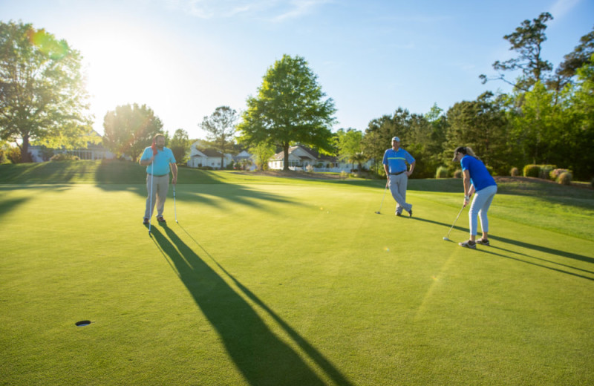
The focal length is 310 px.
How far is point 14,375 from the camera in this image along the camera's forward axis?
2.37m

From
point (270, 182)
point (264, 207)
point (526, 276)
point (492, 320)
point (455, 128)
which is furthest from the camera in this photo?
point (455, 128)

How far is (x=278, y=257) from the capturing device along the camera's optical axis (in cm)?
549

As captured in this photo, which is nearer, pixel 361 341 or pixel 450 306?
pixel 361 341

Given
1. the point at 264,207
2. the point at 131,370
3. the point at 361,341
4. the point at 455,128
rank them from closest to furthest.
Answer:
the point at 131,370 → the point at 361,341 → the point at 264,207 → the point at 455,128

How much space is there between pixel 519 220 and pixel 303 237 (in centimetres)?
824

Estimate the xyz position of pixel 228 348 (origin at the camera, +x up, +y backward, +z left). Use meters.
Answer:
(-1.36, -2.76, 0.60)

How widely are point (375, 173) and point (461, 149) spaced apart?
46650 millimetres

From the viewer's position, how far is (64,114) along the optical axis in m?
40.3

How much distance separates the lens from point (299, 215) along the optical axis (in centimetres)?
984

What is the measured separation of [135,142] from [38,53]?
1210 inches

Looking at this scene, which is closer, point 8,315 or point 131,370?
point 131,370

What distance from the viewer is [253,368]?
252 centimetres

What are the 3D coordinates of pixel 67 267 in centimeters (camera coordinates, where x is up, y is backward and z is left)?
(-112, -474, 345)

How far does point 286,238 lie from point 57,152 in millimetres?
91666

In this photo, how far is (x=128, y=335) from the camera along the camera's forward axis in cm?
295

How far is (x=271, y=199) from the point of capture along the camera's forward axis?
45.9 ft

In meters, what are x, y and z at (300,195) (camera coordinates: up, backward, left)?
(-0.13, -16.00, -0.17)

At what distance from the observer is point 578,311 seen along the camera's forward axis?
378 cm

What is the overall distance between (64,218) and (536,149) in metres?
49.9

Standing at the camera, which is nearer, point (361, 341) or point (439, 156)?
point (361, 341)

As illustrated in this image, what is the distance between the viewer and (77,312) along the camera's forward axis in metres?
3.38

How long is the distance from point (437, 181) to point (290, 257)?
29559 mm
